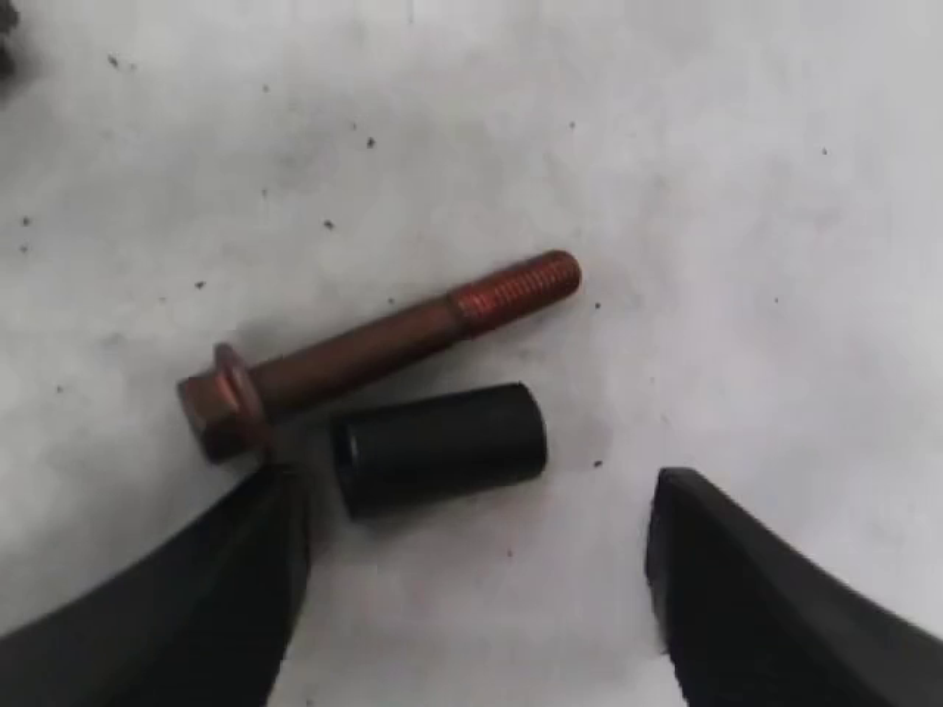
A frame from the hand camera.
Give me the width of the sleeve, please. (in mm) 17
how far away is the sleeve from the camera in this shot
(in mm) 121
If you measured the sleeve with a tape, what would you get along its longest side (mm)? 37
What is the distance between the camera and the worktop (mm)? 166
